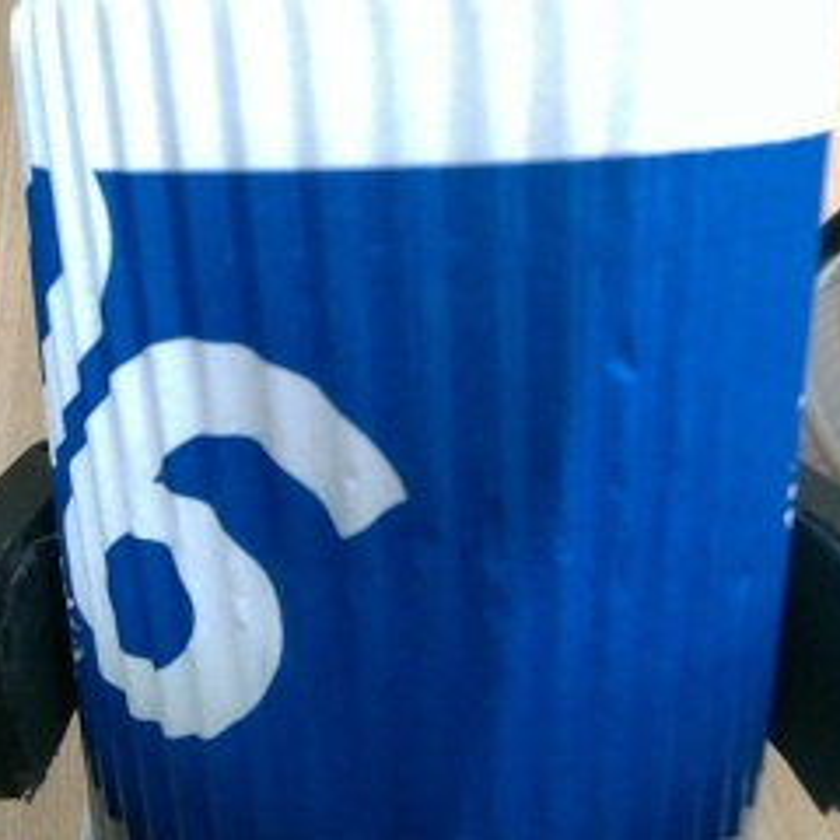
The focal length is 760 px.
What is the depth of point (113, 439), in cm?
5.7
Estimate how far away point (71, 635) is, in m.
0.07
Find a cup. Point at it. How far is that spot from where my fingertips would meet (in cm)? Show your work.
Where the fingertips would meet: pixel (387, 463), depth ≈ 11.2 cm
Cup: pixel (428, 404), depth ≈ 4.9 cm
Forward = object depth - fingertip depth = 4.9 - 11.2 = -6.3 cm
Right of the fingertips ≈ -0.2 cm
Down from the fingertips ≈ -0.7 cm
Straight-line distance = √(forward² + right² + down²) = √((-6.3)² + (-0.2)² + (-0.7)²) = 6.3 cm
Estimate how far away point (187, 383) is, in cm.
5.3
